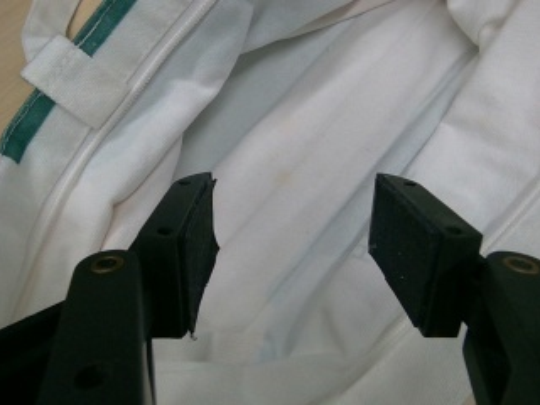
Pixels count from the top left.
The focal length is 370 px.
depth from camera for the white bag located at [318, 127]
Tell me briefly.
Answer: Depth: 20.3 centimetres.
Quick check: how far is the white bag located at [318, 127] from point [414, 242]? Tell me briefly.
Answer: Around 12.8 centimetres, point to point.
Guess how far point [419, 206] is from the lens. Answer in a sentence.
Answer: Point [419, 206] sits about 8.7 centimetres away.
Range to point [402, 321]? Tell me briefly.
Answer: Roughly 13.9 centimetres.
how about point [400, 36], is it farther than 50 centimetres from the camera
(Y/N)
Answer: N.
